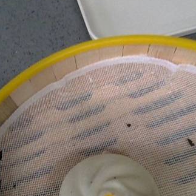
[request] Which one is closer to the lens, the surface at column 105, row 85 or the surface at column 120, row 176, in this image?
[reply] The surface at column 120, row 176.
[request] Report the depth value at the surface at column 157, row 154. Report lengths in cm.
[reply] 16.2cm.
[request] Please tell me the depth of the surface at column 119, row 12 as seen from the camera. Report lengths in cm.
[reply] 26.6cm.
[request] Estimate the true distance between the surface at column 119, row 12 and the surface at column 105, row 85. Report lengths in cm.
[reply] 11.7cm.
